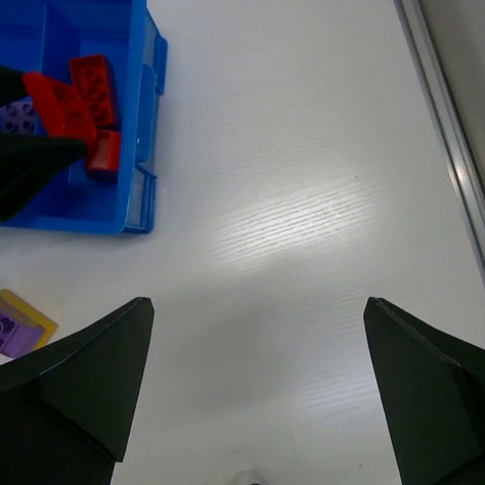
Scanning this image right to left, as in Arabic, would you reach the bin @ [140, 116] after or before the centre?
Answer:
after
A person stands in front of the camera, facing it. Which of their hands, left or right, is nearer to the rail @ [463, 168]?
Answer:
left
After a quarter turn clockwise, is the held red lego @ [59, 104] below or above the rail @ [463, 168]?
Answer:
above
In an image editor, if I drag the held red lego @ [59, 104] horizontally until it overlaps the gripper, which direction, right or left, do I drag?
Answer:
right
